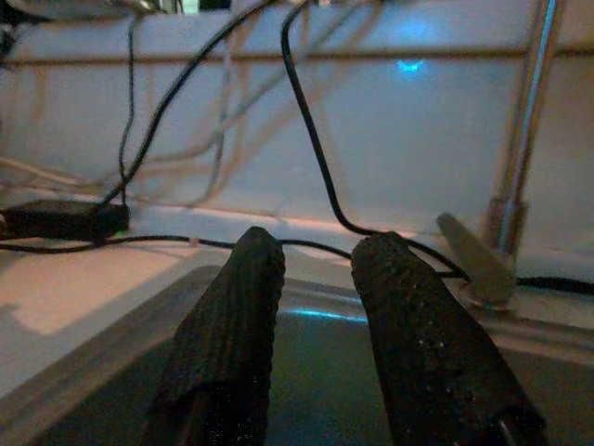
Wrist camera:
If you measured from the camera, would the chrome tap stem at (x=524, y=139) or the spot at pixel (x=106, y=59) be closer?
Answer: The chrome tap stem at (x=524, y=139)
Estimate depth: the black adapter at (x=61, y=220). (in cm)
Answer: Approximately 42.6 cm
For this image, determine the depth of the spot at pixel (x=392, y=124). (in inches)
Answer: Approximately 12.8 in
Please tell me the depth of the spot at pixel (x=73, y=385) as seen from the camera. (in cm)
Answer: Approximately 21.7 cm
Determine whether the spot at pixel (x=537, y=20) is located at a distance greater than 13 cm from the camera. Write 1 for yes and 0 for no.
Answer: 1
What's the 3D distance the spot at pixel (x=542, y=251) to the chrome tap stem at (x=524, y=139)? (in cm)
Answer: Approximately 11.9 cm
